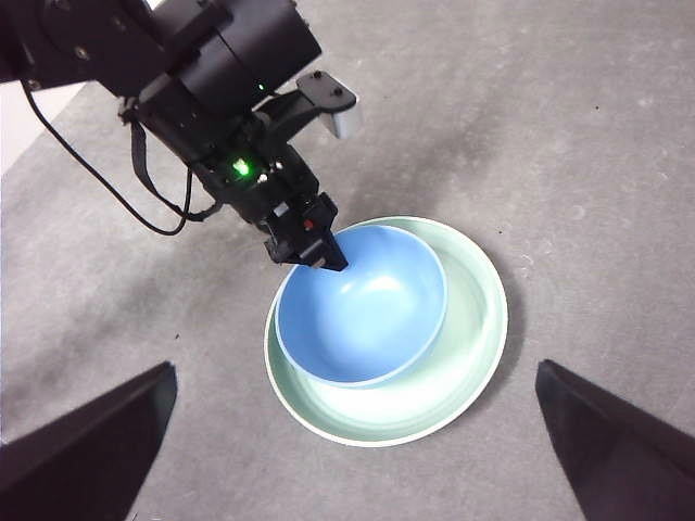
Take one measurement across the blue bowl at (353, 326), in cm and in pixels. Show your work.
Real span ≈ 13.5 cm
Edges: (292, 363), (433, 253)
Span in pixels = √((433 − 292)² + (363 − 253)²) = 179 px
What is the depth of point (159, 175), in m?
0.625
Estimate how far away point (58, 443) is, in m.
0.083
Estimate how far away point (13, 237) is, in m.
0.649
